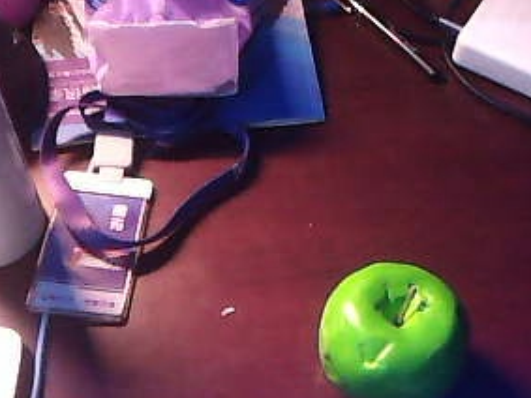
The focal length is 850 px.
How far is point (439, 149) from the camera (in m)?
0.601
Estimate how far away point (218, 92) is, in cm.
59.7
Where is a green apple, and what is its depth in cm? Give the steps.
Location: (391, 327)
Opposite edges: (319, 339), (466, 339)
Size in the image = 466 - 319 = 147 px
Actual size ~ 7.7 cm
Depth = focal length * actual size / size in the image = 850 * 7.7 / 147 = 44.5 cm
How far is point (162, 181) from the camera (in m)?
0.582
